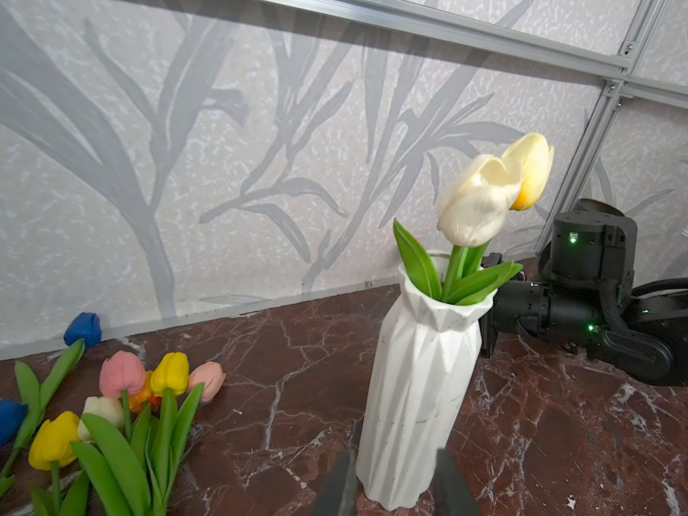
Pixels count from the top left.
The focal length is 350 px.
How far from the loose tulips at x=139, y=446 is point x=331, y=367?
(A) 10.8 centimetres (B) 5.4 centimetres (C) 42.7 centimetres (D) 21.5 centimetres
(D) 21.5 centimetres
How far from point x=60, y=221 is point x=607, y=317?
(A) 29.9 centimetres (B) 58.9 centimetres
(B) 58.9 centimetres
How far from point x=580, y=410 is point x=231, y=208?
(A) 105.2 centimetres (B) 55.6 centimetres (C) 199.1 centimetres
(B) 55.6 centimetres
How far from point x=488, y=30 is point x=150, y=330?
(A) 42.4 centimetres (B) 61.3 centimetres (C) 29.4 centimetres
(B) 61.3 centimetres
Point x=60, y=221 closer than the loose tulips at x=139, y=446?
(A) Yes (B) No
(B) No
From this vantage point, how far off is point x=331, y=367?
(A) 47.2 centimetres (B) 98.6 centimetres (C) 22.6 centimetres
(A) 47.2 centimetres
